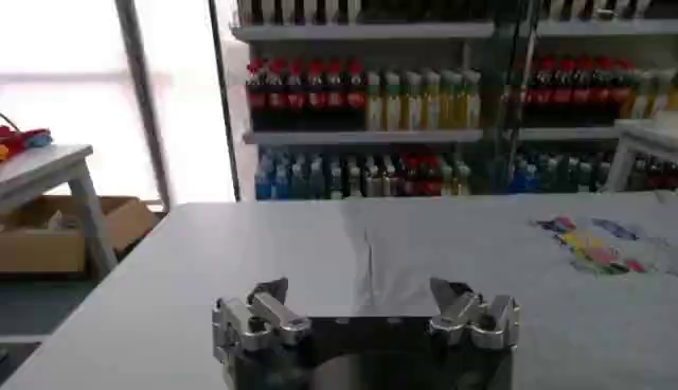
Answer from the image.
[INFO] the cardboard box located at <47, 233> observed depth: 1.6 m
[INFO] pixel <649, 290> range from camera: 0.4 m
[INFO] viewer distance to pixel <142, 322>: 0.3 m
